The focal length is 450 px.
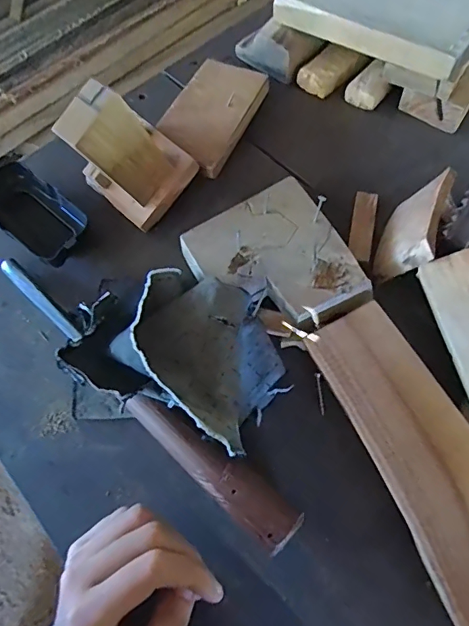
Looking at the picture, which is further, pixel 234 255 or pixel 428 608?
pixel 234 255

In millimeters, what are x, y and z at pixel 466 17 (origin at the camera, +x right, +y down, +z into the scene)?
(185, -236, 357)

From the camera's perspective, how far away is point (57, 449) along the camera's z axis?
312mm

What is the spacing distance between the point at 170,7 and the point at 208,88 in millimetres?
992

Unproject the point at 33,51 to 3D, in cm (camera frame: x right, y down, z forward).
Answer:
(-48.1, -62.6, 106.8)

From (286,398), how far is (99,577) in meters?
0.155

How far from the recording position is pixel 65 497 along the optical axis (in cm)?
30.1

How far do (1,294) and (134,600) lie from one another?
0.833 feet

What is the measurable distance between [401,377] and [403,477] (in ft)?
0.200

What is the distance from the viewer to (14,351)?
0.343 metres

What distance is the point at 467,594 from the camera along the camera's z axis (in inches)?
9.57

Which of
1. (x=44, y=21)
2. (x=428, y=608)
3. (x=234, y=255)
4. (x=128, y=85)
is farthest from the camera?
(x=128, y=85)

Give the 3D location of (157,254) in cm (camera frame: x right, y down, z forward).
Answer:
(-6.5, -4.9, 37.7)

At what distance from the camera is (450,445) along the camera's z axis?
267 mm

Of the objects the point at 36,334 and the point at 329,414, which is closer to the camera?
the point at 329,414

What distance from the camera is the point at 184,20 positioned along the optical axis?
1.218 meters

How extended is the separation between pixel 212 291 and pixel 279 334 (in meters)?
0.060

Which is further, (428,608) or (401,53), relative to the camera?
(401,53)

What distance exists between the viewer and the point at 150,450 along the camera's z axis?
30.7 centimetres

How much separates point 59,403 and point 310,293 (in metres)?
0.195

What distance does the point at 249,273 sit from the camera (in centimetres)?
32.3

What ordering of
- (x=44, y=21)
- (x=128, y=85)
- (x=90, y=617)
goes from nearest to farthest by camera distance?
(x=90, y=617), (x=44, y=21), (x=128, y=85)

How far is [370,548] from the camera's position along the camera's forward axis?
0.914 feet
